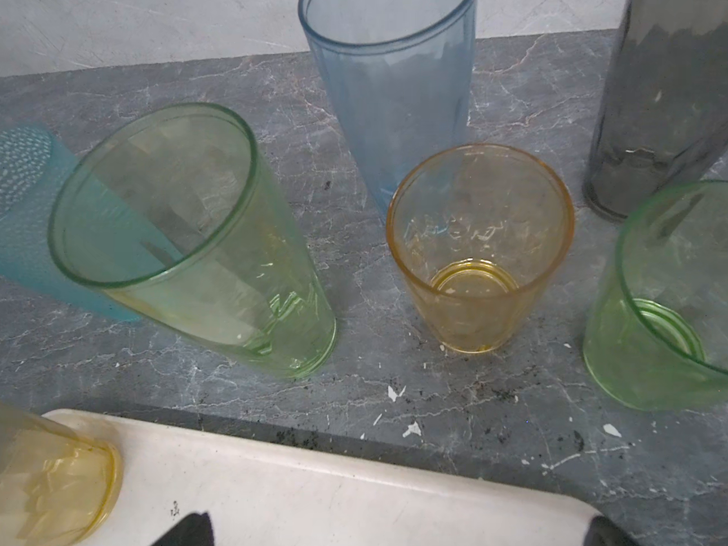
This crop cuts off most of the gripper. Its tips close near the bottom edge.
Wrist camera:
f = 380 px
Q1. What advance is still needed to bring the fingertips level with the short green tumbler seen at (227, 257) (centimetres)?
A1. 6.5 centimetres.

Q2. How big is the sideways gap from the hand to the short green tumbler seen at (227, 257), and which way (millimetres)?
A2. 62 millimetres to the left.

